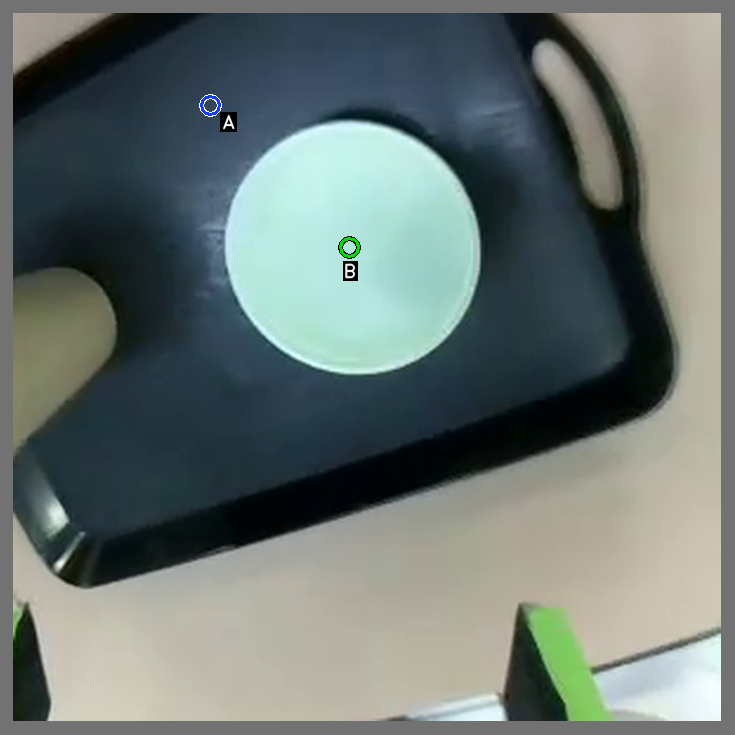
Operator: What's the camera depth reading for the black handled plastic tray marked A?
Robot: 0.422 m.
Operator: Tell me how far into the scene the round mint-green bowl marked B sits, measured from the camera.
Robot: 0.380 m.
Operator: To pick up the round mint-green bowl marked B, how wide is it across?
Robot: 0.113 m.
